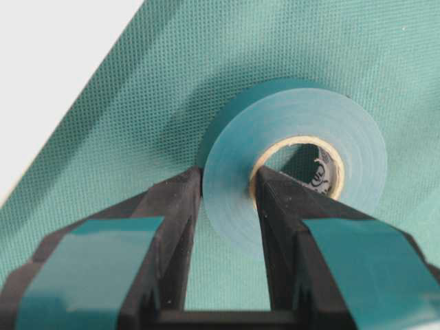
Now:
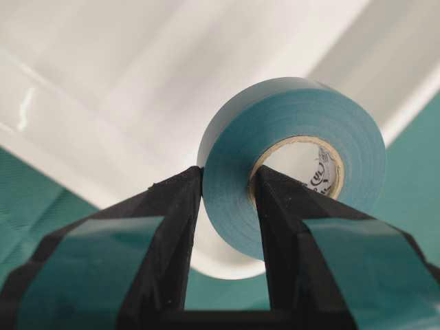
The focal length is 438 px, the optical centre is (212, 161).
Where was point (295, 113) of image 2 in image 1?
moved
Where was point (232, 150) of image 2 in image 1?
moved
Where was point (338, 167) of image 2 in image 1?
moved
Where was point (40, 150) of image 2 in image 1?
out of view
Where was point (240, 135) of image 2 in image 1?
moved
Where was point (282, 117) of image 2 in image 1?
moved
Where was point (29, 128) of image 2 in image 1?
out of view
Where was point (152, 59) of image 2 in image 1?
out of view
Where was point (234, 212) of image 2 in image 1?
moved
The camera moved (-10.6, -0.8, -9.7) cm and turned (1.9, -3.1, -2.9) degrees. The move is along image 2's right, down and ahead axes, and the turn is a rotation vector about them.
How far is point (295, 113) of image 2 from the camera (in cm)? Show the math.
In image 1: it moved, so can't triangulate
Depth ≈ 12.8 cm
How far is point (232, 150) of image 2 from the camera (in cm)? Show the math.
In image 1: it moved, so can't triangulate
Depth ≈ 13.0 cm
